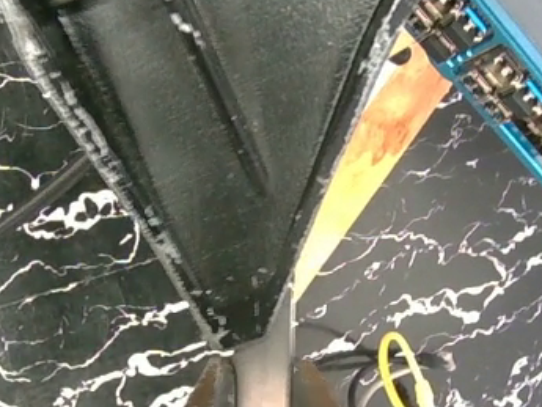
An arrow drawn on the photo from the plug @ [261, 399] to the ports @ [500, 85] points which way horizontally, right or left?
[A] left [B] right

[B] right

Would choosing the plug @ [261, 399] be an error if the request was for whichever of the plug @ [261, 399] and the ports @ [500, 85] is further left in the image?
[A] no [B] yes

[A] no

